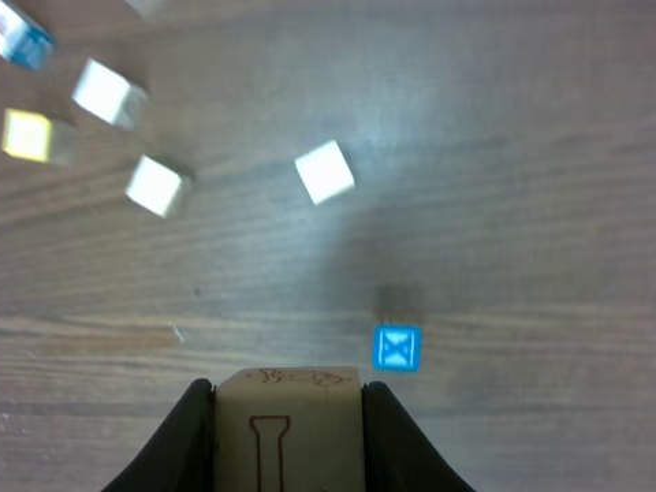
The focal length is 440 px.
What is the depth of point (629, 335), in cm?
30.4
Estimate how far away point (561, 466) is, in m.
0.318
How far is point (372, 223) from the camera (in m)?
0.317
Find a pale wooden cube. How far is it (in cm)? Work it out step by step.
Position in the image: (107, 94)
Endpoints: (99, 116), (121, 75)
Size in the image = √((121 − 99)² + (116 − 75)²) = 47 px
Actual size ≈ 3.2 cm
Depth = focal length × actual size / size in the image = 440 × 3.2 / 47 = 30.0 cm
